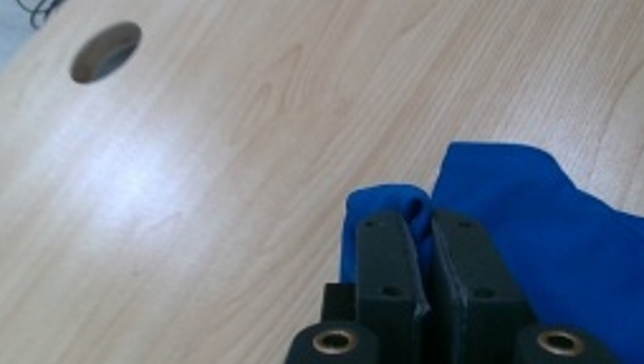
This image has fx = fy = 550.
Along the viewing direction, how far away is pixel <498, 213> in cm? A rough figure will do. I'd say 15 cm.
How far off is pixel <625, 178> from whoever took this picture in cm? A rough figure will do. Pixel <625, 178> sits about 17 cm away.
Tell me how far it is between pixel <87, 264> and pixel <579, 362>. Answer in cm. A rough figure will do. The distance is about 23 cm.
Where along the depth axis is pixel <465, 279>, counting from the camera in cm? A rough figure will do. 8 cm from the camera.
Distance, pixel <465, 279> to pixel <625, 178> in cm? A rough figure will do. It's about 12 cm.
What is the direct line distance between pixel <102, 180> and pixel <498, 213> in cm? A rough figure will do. That's roughly 20 cm.
